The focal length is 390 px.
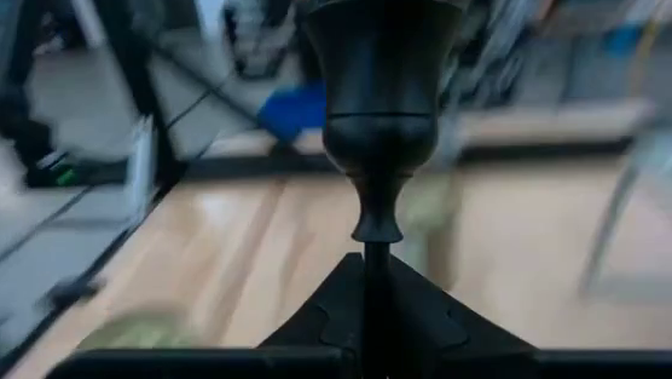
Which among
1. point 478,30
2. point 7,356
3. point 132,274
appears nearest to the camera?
point 478,30

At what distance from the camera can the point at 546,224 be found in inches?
16.99

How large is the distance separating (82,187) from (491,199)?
0.617 meters

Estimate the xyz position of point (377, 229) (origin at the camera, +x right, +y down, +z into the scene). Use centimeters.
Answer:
(0.9, 0.9, 8.9)

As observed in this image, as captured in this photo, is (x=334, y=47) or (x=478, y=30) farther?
(x=478, y=30)

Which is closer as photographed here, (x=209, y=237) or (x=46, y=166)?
(x=209, y=237)

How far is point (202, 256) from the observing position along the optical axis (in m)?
0.454

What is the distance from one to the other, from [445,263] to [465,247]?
85 millimetres

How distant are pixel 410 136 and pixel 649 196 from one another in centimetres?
50.7

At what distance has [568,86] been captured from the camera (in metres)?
2.268

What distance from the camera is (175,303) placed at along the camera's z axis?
15.39 inches

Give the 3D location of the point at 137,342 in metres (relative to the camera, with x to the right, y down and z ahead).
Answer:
(-0.136, 0.104, 0.259)

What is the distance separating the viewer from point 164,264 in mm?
448

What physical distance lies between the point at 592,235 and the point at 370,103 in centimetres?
42.0

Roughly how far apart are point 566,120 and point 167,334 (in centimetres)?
64.8

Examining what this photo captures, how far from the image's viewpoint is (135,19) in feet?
1.624

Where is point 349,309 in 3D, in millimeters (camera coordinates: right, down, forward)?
(2, 22, 70)

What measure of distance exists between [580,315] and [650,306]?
0.190ft

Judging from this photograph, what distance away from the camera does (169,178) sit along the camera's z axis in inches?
23.92

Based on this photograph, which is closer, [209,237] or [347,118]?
[347,118]

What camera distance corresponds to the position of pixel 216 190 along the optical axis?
591 millimetres

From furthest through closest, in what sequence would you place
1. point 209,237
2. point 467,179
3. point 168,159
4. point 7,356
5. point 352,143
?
point 168,159
point 467,179
point 209,237
point 7,356
point 352,143

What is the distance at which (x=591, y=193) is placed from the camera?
18.64 inches
